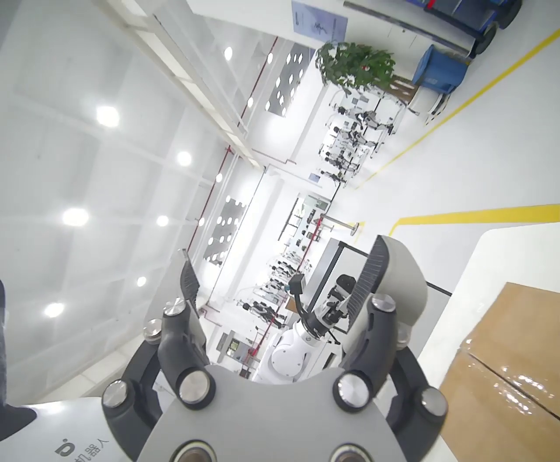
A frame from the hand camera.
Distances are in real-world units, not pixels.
Next, the distance between point (436, 148) and point (485, 293). Approximately 2.6 m
What's the range from the camera to point (459, 86)? Approximately 2.4 m
Point (451, 58) nearer to the lens than point (493, 438)? Reply YES or NO. NO
the depth at point (436, 148)? Approximately 2.4 m
